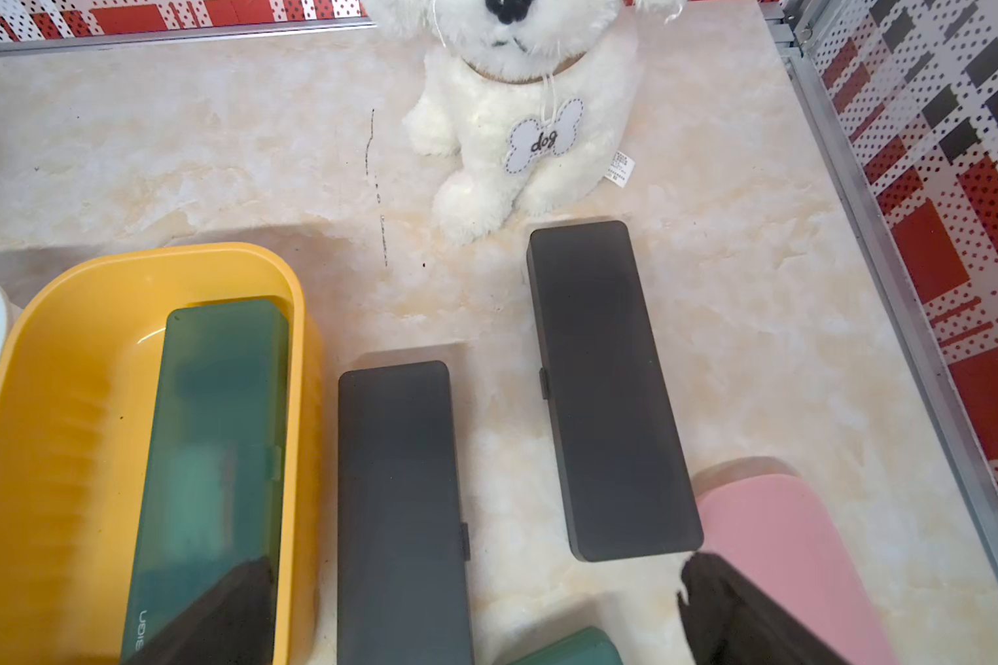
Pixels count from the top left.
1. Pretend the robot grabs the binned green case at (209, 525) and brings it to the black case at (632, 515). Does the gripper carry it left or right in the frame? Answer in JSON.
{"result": "right"}
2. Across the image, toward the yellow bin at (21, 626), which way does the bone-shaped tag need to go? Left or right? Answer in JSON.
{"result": "left"}
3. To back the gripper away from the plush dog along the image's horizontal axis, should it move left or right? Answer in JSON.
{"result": "left"}
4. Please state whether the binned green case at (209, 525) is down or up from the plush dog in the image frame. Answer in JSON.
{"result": "down"}
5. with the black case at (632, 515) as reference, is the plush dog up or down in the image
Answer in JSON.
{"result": "up"}
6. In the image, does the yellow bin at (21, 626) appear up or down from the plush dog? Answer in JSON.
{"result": "down"}
